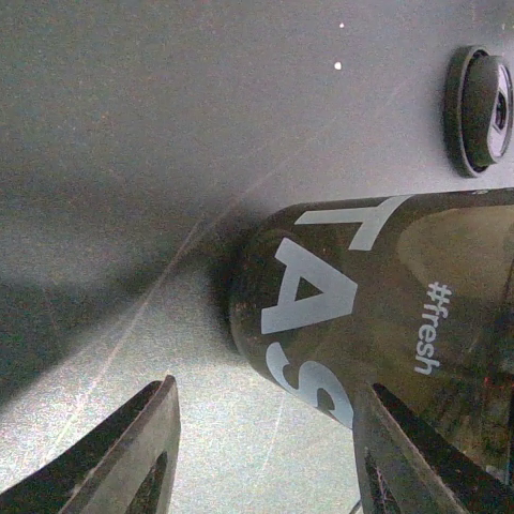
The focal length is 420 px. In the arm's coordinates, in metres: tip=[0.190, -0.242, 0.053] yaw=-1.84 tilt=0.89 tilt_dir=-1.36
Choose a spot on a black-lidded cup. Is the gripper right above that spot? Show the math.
Black-lidded cup: pixel (428, 297)
Going straight down, the gripper lands at: (154, 360)
Error right in the picture ~ 0.020 m
Error up in the picture ~ 0.025 m
Picture right, in the arm's axes = (cos(yaw), sin(yaw)) = (cos(-1.84), sin(-1.84)) = (-0.266, -0.964)
Picture up, in the arm's axes = (-sin(yaw), cos(yaw)) = (0.964, -0.266)
Move = error right * picture right + error up * picture up = 0.020 * (-0.266, -0.964) + 0.025 * (0.964, -0.266) = (0.019, -0.026) m
Goal = tip + move = (0.190, -0.242) + (0.019, -0.026) = (0.209, -0.268) m
Distance to move = sqrt(0.019**2 + (-0.026)**2) = 0.032 m
Lined up (within 0.02 m)? 0.032 >= 0.02, so no
